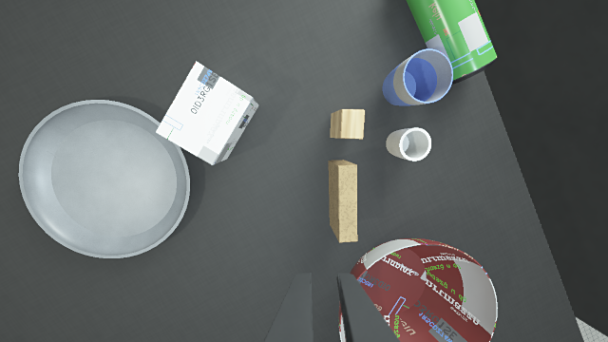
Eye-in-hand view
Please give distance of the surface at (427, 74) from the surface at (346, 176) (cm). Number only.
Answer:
15
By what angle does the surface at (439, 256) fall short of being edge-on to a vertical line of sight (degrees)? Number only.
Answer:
30
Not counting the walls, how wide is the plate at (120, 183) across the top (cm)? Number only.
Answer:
17
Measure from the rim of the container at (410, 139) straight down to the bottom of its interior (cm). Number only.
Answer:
4
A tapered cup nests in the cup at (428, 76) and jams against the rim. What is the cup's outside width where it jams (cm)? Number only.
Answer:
5
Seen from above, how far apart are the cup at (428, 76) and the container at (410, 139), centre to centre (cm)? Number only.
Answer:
7
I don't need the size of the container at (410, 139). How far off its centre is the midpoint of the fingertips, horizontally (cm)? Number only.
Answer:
13
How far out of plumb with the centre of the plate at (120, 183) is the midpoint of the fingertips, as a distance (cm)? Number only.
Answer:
21
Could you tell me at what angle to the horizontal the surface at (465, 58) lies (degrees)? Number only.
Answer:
33
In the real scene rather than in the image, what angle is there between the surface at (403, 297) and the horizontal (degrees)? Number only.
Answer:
0
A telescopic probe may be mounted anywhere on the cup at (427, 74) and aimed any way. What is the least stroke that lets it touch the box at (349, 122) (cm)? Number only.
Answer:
4
